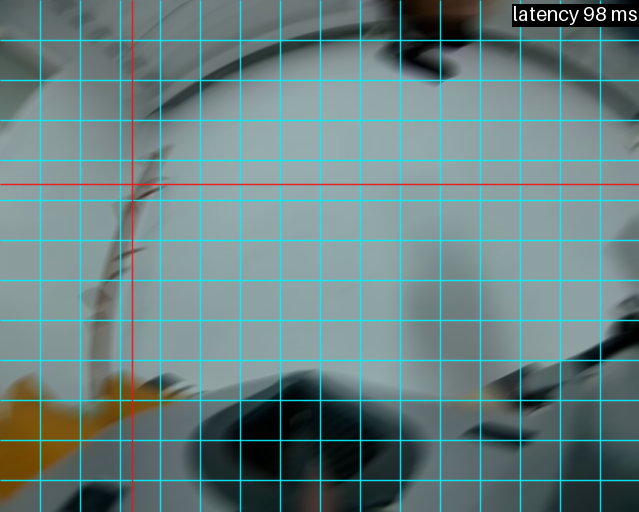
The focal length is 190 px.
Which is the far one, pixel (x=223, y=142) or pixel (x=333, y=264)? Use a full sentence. Of the two, pixel (x=223, y=142) and pixel (x=333, y=264), the farther is pixel (x=223, y=142).
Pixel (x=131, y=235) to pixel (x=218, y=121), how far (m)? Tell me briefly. Straight-line distance, pixel (x=131, y=235) to pixel (x=218, y=121): 0.88m.
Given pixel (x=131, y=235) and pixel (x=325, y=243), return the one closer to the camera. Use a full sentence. Looking at pixel (x=131, y=235) and pixel (x=325, y=243), what sits nearer the lens is pixel (x=325, y=243).
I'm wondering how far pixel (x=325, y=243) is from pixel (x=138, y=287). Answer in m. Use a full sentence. Pixel (x=138, y=287) and pixel (x=325, y=243) are 0.95m apart.
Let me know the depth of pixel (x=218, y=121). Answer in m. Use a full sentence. Seen from the camera, pixel (x=218, y=121) lies at a depth of 0.94m.
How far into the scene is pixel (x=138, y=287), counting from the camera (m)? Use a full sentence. From the viewpoint of this photo, pixel (x=138, y=287) is 0.70m away.
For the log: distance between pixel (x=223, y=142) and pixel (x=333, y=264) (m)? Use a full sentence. distance from pixel (x=223, y=142) to pixel (x=333, y=264) is roughly 0.87m
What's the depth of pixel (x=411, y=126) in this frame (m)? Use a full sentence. The camera sees pixel (x=411, y=126) at a depth of 0.62m.
